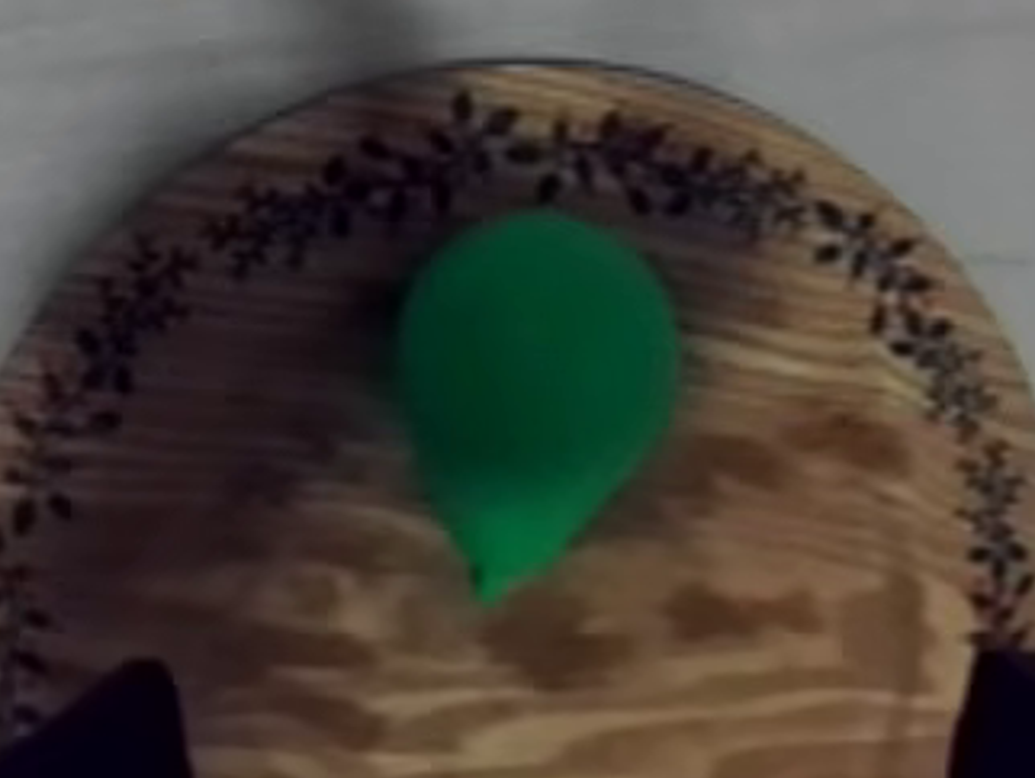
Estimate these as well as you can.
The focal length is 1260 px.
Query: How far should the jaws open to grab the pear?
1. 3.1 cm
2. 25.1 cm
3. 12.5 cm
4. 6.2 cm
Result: 4.
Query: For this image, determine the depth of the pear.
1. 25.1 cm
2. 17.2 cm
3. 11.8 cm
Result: 1.
